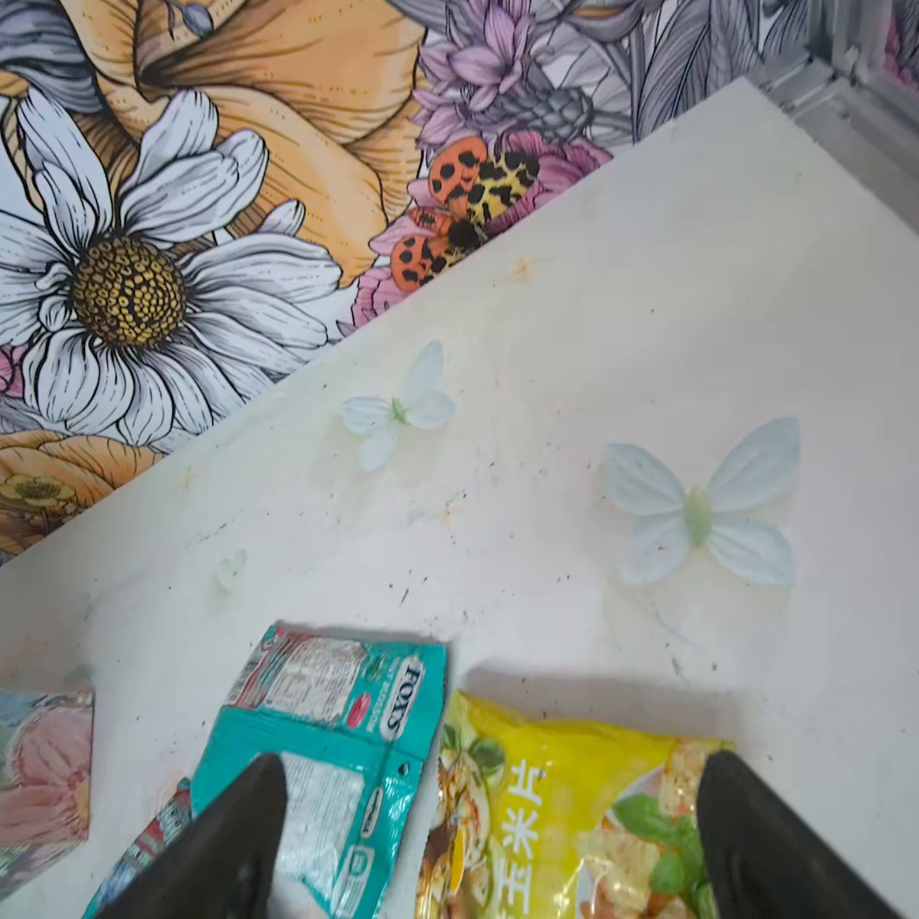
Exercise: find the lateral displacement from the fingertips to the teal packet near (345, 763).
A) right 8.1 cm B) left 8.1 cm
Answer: B
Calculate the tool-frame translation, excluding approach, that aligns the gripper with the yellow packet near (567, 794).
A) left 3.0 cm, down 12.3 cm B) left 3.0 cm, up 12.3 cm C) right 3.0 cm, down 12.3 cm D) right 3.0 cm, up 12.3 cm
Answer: C
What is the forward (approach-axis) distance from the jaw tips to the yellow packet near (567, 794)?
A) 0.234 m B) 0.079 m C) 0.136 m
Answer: B
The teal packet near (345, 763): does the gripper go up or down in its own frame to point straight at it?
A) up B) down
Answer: B
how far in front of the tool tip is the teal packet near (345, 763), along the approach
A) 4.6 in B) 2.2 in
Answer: A
